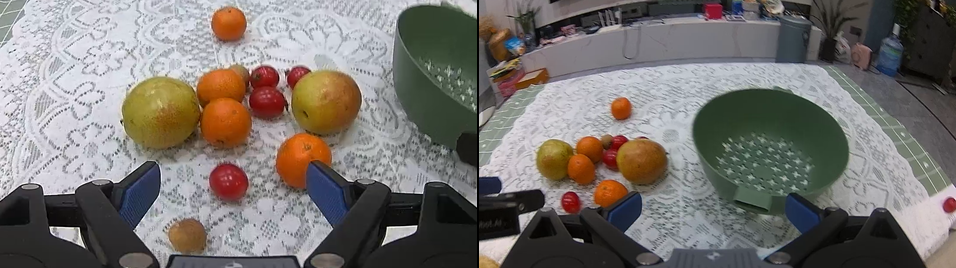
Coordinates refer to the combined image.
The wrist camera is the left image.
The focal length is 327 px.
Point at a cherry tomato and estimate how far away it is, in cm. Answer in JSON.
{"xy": [229, 181], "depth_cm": 24.8}
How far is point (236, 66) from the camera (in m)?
0.34
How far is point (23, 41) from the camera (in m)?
0.42
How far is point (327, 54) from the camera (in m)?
0.39
